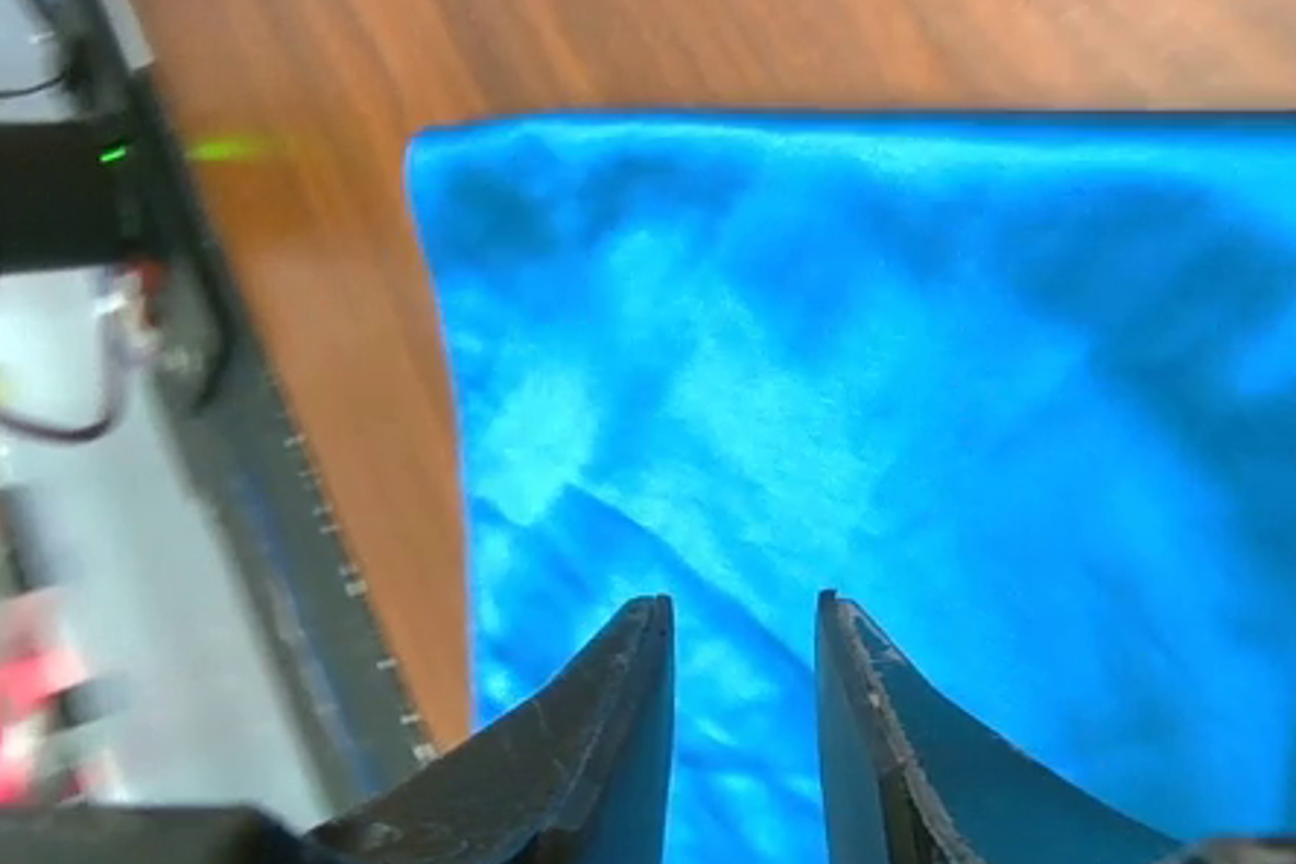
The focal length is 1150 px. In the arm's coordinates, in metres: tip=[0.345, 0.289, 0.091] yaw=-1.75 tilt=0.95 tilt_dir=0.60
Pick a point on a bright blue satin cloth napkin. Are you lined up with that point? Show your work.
Bright blue satin cloth napkin: pixel (1049, 383)
Spot straight below the gripper: (1045, 503)
Offset right in the image: about -0.001 m
Offset up in the image: about 0.021 m
Image right, in the arm's axes = (cos(yaw), sin(yaw)) = (cos(-1.75), sin(-1.75)) = (-0.178, -0.984)
Image up, in the arm's axes = (-sin(yaw), cos(yaw)) = (0.984, -0.178)
Move = offset right * image right + offset up * image up = -0.001 * (-0.178, -0.984) + 0.021 * (0.984, -0.178) = (0.021, -0.003) m
Target = tip + move = (0.345, 0.289) + (0.021, -0.003) = (0.366, 0.286) m
Length of the move = sqrt(0.021^2 + (-0.003)^2) = 0.021 m
Lined up (within 0.02 m)? 0.021 >= 0.02, so no
